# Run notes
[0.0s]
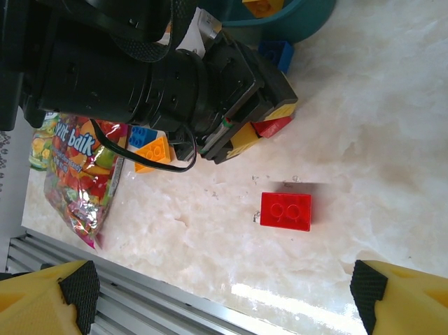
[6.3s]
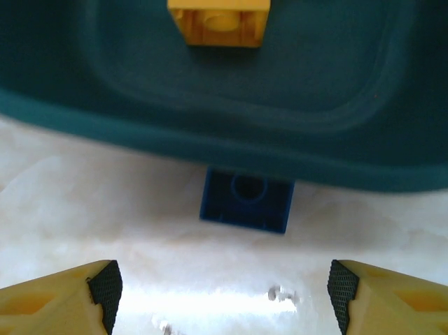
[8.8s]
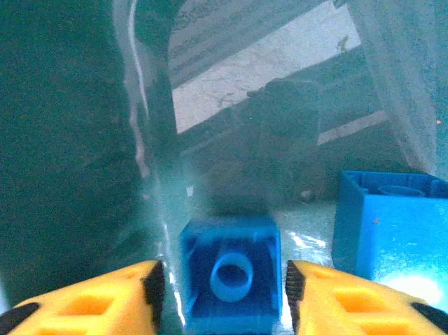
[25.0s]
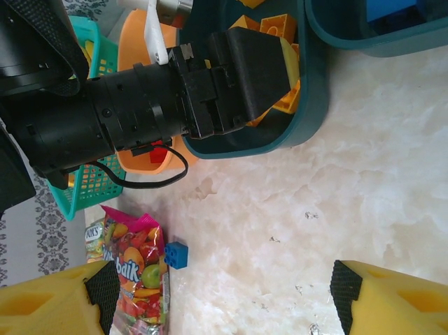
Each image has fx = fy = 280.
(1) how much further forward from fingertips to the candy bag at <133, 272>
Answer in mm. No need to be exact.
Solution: About 253 millimetres, forward only.
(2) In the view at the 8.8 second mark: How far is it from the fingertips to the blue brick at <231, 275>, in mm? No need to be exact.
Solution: Approximately 3 millimetres.
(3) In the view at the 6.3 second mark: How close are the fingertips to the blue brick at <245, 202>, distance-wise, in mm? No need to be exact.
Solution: The blue brick at <245, 202> is 26 millimetres away.
